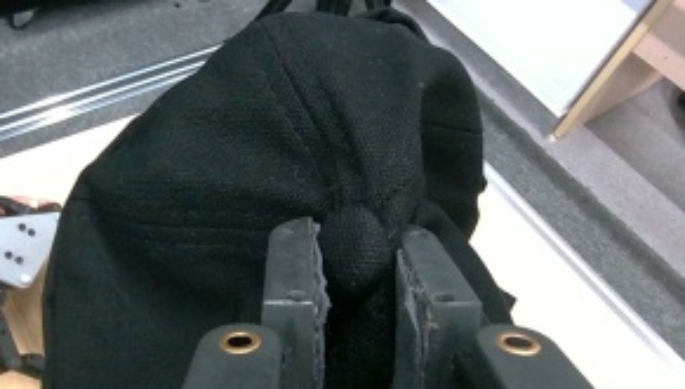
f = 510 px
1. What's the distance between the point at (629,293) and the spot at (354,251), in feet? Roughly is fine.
5
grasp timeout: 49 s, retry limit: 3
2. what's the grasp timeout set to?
49 s
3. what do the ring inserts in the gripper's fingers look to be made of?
Brass or a similar gold-coloured metal
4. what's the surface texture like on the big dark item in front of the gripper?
It has a coarse woven texture with a few seam lines running across it.
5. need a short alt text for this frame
Gripper jaws around the knob of a black cap
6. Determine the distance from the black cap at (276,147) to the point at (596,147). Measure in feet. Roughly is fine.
6
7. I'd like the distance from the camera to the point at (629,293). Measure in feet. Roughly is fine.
4
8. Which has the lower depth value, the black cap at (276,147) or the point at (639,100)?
black cap at (276,147)
